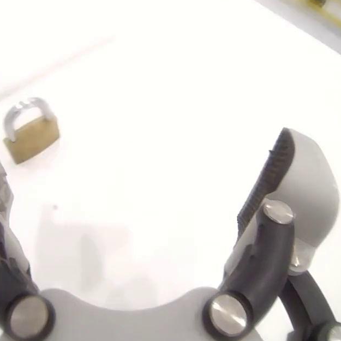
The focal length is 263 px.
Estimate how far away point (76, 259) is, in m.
0.201
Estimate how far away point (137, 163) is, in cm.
24.5
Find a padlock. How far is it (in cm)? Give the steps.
Position in the image: (33, 131)
Edges: (4, 142), (53, 113)
Size in pixels = √((53 − 4)² + (142 − 113)²) = 57 px
Actual size ≈ 4.4 cm
Distance = focal length × actual size / size in pixels = 263 × 4.4 / 57 = 20.3 cm
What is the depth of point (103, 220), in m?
0.217
